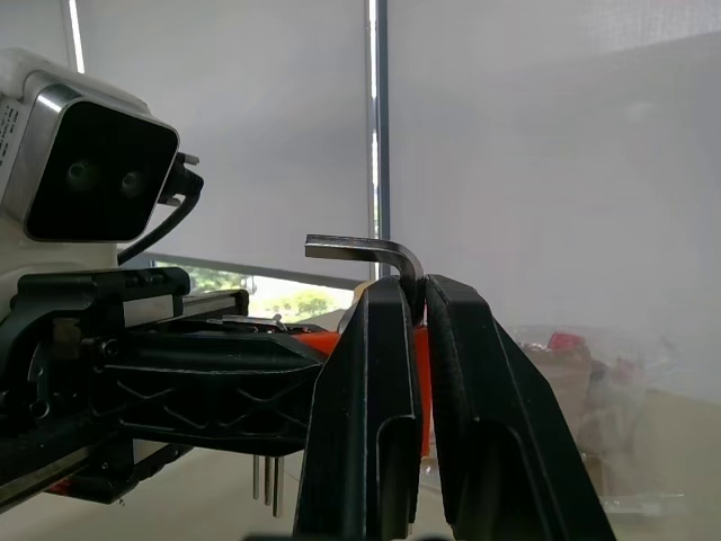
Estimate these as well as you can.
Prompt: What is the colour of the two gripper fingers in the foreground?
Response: Black

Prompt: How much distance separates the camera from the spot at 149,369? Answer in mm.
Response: 103 mm

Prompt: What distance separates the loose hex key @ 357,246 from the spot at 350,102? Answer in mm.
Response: 801 mm

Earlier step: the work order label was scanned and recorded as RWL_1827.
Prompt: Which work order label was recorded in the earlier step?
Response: The recorded work order label was RWL_1827.

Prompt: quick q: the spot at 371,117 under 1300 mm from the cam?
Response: yes

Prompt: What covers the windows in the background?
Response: Pale roller blinds

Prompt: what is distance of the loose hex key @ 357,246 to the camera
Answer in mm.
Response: 102 mm

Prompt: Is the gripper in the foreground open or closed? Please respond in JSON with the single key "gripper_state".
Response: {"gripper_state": "closed"}

